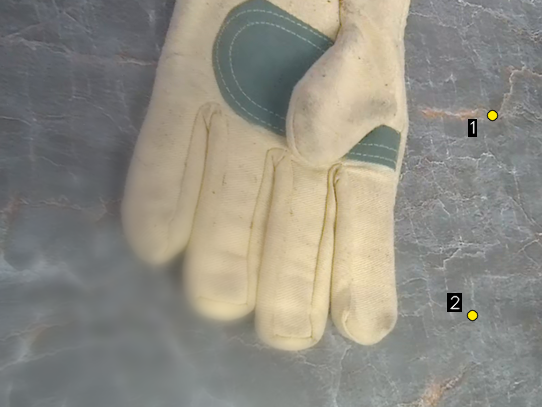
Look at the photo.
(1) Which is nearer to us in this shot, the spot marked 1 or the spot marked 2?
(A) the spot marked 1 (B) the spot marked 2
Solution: B
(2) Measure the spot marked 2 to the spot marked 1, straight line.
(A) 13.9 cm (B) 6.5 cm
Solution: A
